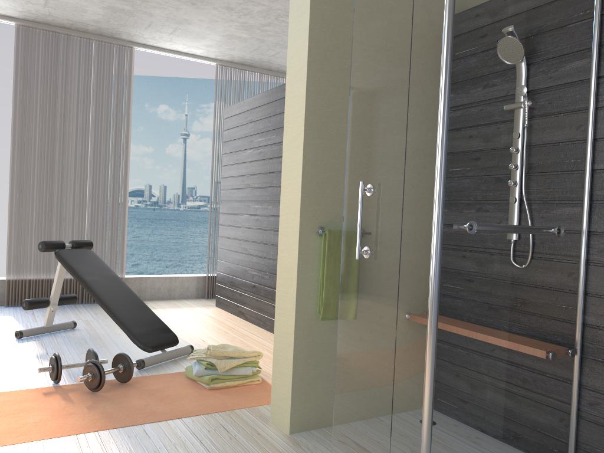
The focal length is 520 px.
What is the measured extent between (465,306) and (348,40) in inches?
55.8

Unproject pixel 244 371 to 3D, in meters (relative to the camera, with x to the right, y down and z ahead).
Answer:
(-0.34, 0.85, 3.07)

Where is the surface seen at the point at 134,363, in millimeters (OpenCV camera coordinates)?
(-990, 809, 3086)

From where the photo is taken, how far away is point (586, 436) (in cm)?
212

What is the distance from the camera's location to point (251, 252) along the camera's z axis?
492 centimetres

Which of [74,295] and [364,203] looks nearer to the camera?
[364,203]

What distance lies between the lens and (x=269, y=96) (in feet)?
15.4

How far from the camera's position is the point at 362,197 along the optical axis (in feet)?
6.51

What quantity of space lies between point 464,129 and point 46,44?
479cm

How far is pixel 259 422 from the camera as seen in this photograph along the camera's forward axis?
101 inches

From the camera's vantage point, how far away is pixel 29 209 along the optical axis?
513 cm

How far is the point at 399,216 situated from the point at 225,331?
9.75 ft

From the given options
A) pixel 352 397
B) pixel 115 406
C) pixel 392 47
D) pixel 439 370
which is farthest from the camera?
pixel 115 406

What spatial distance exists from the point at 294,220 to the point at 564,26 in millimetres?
1355

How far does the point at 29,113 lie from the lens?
5.09 meters

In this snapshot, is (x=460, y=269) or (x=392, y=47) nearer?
(x=460, y=269)

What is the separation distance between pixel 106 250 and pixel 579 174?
15.4 ft

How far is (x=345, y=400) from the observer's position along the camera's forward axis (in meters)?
2.11

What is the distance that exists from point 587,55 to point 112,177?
4.64m

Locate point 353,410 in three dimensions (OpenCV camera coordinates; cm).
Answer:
(20, 73, 207)

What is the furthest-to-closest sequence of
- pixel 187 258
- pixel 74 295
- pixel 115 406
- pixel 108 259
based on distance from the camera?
pixel 187 258, pixel 108 259, pixel 74 295, pixel 115 406

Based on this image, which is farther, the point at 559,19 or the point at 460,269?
the point at 559,19

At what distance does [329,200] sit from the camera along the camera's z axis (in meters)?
2.50
